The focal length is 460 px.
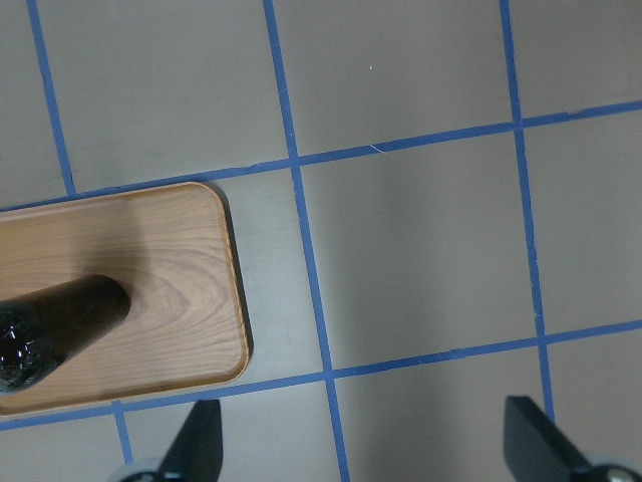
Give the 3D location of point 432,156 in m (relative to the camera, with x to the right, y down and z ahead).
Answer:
(0.115, -0.090, 0.497)

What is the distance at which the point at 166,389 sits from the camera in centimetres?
52.1

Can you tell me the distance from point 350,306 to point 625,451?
1.194ft

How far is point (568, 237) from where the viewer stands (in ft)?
1.666

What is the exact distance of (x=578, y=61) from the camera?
0.488 metres

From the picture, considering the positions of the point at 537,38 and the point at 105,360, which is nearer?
the point at 537,38

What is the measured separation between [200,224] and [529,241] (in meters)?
0.359

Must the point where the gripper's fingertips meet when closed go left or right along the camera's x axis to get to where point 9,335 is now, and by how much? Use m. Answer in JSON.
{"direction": "left", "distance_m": 0.240}

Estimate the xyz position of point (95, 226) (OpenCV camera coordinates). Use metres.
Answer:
(-0.249, -0.015, 0.502)

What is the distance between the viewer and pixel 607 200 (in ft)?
1.652

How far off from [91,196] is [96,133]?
67 millimetres

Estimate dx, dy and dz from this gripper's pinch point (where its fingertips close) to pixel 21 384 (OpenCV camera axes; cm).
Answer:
(-23.5, 4.7, 17.9)

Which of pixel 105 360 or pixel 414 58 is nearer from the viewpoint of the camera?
pixel 414 58

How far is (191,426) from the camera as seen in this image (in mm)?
128

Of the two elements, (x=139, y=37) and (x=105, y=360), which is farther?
(x=105, y=360)

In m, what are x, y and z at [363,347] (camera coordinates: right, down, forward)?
(0.043, 0.121, 0.519)

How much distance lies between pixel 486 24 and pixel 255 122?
0.858 ft

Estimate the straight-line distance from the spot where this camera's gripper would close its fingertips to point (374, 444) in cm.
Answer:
41.3

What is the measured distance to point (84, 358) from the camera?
51.8 cm

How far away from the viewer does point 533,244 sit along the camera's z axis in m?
0.508

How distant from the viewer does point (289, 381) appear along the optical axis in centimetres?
52.3

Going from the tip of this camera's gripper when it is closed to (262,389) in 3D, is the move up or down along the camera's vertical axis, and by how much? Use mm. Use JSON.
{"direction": "down", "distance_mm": 110}

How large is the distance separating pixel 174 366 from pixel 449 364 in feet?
1.015

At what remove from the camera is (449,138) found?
49.5 centimetres

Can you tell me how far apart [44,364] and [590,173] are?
0.546 m
